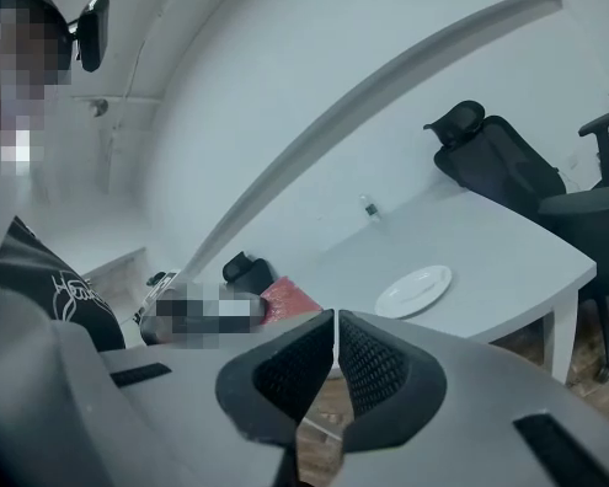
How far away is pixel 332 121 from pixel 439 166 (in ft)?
2.357

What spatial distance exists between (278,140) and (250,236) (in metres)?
0.896

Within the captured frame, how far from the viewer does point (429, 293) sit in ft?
0.967

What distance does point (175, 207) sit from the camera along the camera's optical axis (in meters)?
1.858

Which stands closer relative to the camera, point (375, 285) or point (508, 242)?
point (508, 242)

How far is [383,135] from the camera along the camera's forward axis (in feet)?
2.939

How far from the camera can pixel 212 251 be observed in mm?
2026

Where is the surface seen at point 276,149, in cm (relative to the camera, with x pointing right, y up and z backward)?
(-19.1, 58.0, -108.2)

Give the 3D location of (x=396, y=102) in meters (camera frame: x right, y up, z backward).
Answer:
(0.493, 0.792, -0.782)

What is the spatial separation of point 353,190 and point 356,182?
51mm

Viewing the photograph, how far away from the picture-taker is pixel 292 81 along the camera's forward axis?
2.843 feet

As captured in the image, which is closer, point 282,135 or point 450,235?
point 450,235

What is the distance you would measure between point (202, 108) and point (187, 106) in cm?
23.8

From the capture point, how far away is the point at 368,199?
1077 mm

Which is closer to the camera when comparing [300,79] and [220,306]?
[220,306]

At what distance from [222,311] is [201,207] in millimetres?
1779

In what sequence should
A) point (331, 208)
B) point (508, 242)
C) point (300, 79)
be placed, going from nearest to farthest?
point (508, 242) → point (300, 79) → point (331, 208)

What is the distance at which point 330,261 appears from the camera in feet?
3.447

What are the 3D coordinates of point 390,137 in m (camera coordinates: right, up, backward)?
(0.478, 0.609, -0.879)

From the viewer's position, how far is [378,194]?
1.054 meters

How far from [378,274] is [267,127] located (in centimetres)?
108.3

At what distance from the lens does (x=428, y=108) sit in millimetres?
717

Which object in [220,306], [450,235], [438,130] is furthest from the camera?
[438,130]
